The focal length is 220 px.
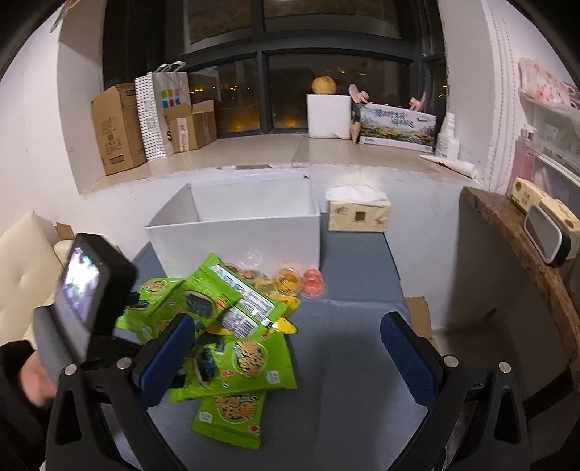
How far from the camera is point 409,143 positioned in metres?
0.663

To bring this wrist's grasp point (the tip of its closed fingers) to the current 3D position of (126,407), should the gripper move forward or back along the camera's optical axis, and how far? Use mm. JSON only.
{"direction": "back", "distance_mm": 89}

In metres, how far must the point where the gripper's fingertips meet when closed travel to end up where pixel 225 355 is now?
0.149

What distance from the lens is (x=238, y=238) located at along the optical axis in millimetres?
330

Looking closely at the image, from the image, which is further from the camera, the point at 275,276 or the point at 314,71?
the point at 314,71

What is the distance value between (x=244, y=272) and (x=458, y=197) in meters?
0.581

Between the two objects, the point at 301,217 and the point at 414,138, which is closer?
the point at 301,217

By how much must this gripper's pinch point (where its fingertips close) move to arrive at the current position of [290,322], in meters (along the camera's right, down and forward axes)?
(0.005, 0.066, 0.178)

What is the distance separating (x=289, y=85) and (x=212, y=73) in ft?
1.275

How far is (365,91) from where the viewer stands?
768 millimetres

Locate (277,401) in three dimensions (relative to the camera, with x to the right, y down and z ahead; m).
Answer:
(-0.010, 0.175, 0.216)

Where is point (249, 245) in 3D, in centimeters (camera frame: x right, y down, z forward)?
(-5.6, -0.8, 33.8)

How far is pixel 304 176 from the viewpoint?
47.5 cm

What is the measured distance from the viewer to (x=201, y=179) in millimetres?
546

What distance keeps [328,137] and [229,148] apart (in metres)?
0.377

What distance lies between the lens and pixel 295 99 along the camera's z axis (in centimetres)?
84.6

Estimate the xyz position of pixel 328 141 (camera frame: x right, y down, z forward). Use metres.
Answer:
(0.151, -0.389, 0.723)

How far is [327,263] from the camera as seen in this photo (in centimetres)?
40.3

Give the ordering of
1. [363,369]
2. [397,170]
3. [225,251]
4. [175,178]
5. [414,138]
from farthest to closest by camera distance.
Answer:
[414,138]
[175,178]
[397,170]
[225,251]
[363,369]

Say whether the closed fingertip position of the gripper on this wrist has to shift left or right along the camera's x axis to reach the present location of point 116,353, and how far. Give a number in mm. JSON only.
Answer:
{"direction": "left", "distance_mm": 129}

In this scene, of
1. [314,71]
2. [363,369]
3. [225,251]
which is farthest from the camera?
[314,71]

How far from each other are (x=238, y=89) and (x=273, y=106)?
7.57 inches

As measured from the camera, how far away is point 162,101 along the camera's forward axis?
2.189 feet

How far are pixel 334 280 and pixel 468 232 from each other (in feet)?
1.685

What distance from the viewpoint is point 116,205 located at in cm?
62.9

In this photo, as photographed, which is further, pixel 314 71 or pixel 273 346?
pixel 314 71

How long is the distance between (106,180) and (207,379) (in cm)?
92.3
